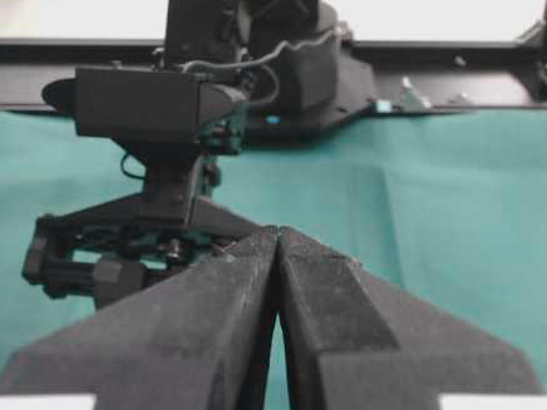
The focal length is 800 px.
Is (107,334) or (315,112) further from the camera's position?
(315,112)

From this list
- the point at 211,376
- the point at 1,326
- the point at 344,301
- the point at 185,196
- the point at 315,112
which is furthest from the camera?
the point at 315,112

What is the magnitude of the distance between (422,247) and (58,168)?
0.280 m

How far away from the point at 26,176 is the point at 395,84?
1.127ft

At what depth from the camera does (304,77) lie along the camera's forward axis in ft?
2.107

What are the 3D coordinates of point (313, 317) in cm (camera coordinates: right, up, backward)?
(0.4, -1.1, -7.4)

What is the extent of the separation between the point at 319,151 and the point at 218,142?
0.280 m

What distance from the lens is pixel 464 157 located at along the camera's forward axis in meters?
0.637

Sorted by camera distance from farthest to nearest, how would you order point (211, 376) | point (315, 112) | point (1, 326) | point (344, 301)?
point (315, 112), point (1, 326), point (344, 301), point (211, 376)

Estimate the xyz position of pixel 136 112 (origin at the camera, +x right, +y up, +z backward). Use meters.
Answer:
(-0.057, 0.038, -0.329)

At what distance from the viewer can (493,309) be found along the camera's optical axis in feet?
1.648

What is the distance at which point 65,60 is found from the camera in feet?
2.513

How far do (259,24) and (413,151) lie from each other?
6.46 inches

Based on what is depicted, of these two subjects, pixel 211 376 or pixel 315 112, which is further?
pixel 315 112

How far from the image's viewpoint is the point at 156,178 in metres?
0.363

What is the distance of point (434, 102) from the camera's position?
715 mm

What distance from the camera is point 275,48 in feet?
2.104

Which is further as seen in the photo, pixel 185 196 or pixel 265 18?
pixel 265 18

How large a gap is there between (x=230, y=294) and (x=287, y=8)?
0.597 metres

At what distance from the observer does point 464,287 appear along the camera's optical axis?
516 mm

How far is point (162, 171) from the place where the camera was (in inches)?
14.29

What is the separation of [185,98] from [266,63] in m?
0.305

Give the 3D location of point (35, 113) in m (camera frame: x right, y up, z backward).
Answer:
(-0.202, 0.078, -0.677)
